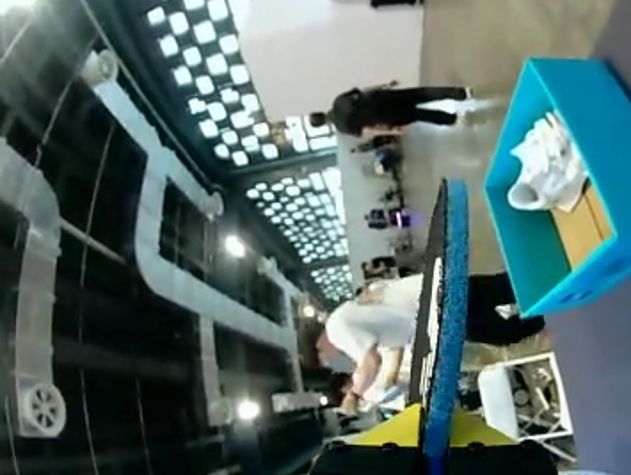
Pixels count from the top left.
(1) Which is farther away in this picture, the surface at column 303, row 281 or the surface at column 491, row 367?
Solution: The surface at column 303, row 281
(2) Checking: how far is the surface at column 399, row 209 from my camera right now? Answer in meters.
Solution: About 7.73 m
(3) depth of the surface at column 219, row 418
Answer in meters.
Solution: About 6.07 m
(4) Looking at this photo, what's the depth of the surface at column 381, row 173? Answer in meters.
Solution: About 7.67 m
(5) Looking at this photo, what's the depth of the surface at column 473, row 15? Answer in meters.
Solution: About 2.77 m
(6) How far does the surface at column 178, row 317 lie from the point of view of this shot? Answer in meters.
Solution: About 6.09 m
